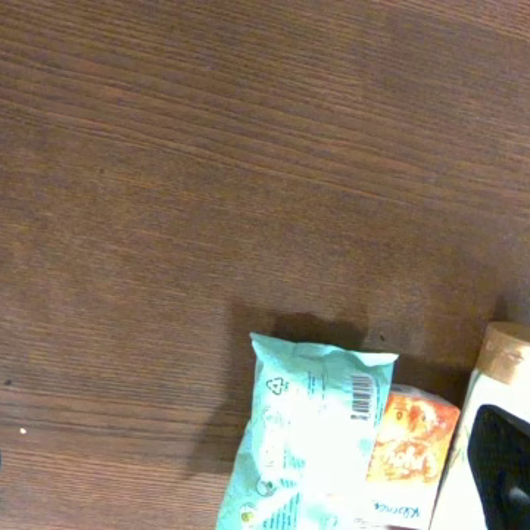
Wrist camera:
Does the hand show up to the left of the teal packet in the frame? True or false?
True.
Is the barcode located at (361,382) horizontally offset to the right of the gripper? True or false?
True.
